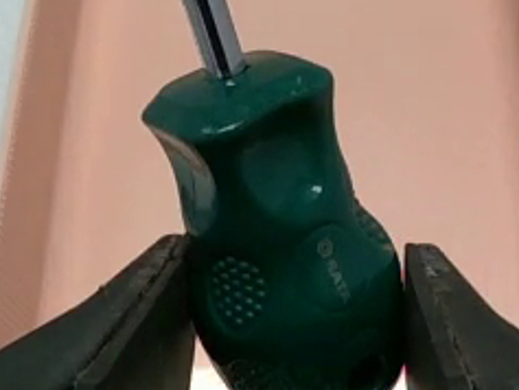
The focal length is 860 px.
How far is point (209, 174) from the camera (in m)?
0.126
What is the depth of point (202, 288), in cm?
13.6
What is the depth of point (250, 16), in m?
0.303
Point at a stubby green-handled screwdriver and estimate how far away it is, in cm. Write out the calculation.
Location: (285, 266)
Edges: (153, 134), (333, 89)
Apparent span = sqrt((333 - 153)^2 + (134 - 89)^2) = 186 px
Real span ≈ 2.8 cm
Distance = focal length * real span / apparent span = 860 * 2.8 / 186 = 12.9 cm
